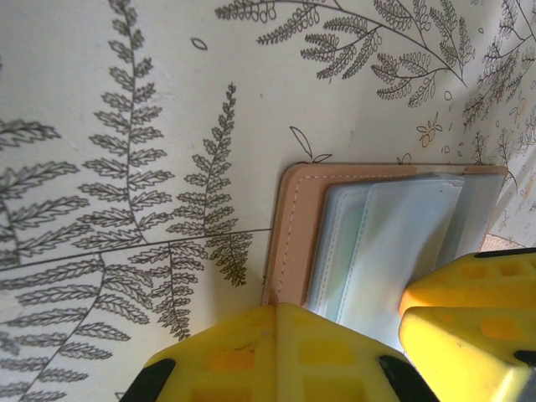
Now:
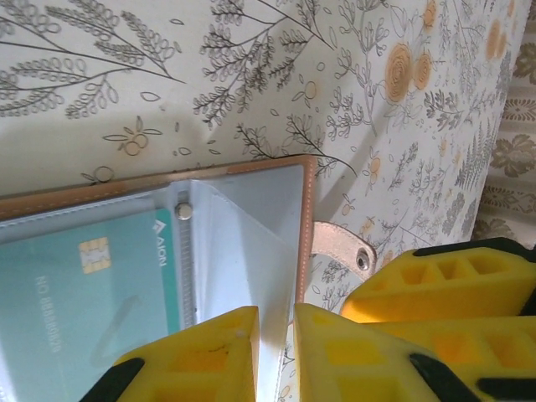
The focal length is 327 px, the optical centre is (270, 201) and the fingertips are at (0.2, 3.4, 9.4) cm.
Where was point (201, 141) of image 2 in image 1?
[457, 142]
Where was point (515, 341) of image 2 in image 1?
out of view
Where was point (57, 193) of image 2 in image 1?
[383, 167]
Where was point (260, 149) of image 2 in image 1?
[480, 156]
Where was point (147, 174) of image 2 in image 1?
[426, 163]
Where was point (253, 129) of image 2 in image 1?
[483, 137]
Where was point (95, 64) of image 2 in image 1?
[434, 62]
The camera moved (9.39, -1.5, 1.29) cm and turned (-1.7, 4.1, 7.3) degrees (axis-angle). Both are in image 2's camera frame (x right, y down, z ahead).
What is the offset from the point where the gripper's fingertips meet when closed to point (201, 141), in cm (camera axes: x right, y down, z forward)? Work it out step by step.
In image 1: (457, 142)
Lens distortion: small
Corrected for the turn = (457, 142) rotated by (1.7, -4.1, -7.3) degrees = (419, 113)
Shift in x = 419 - 201 = 218 px
Pixels from centre = 419 - 270 = 149 px
Depth = (focal length * move right - pixels from centre * move ahead) / shift = (327 * 9.39 - 149 * 1.29) / 218 = (3070.53 - 192.21) / 218 = 2878.32 / 218 = 13.2 cm
Right of the camera = (x - centre x) * depth / focal length = (201 - 270) * 13.2 / 327 = -2.8 cm
Down from the camera = (y - centre y) * depth / focal length = (141 - 201) * 13.2 / 327 = -2.4 cm
From the fingertips = (right, down, depth) - fingertips = (-2.8, -2.4, 13.2) - (0.2, 3.4, 9.4) = (-3.0, -5.8, 3.8) cm
Between the fingers? no
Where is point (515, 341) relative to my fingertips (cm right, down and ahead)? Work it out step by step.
In image 1: out of view, so can't triangulate
Estimated depth ~ 8.4 cm
Right of the camera = (x - centre x) * depth / focal length = (515 - 270) * 8.4 / 327 = 6.3 cm
Down from the camera = (y - centre y) * depth / focal length = (341 - 201) * 8.4 / 327 = 3.6 cm
From the fingertips = (right, down, depth) - fingertips = (6.3, 3.6, 8.4) - (0.2, 3.4, 9.4) = (6.1, 0.2, -1.0) cm
Between the fingers? no
